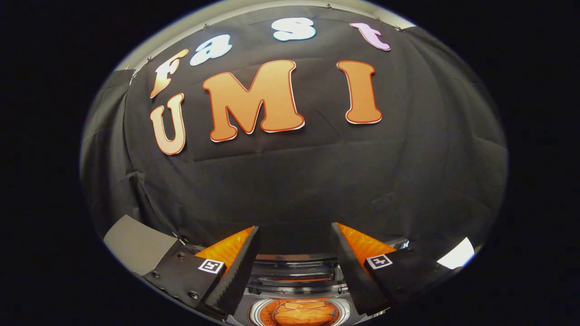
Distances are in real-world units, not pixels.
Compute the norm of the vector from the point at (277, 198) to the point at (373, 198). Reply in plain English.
The real-world distance between the point at (277, 198) and the point at (373, 198) is approximately 46.1 centimeters.
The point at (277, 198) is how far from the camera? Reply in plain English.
The camera is separated from the point at (277, 198) by 62.0 centimeters.
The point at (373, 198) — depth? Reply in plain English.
The camera sees the point at (373, 198) at a depth of 61.8 centimeters.
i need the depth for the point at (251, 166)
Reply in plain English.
The distance from the camera to the point at (251, 166) is 57.6 centimeters.
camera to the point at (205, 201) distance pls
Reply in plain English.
Looking through the camera, the point at (205, 201) is about 64.3 centimeters away.
